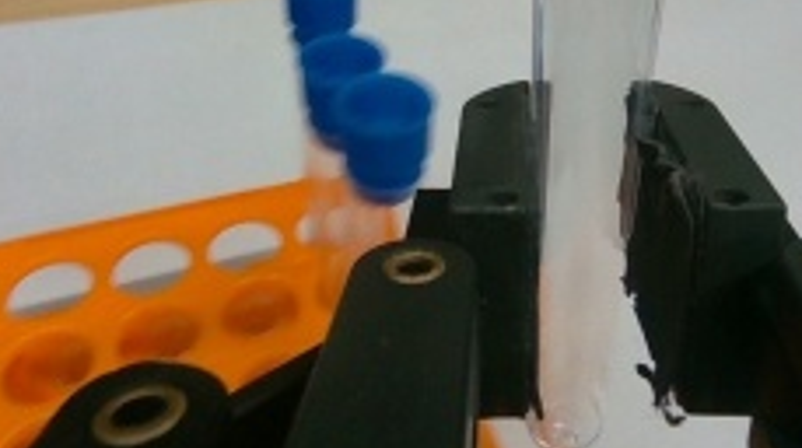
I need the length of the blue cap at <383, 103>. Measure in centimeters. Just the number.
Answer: 2.2
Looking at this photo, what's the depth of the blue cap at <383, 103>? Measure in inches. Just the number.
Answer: 5.1
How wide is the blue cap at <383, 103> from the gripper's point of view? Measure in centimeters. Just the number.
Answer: 1.4
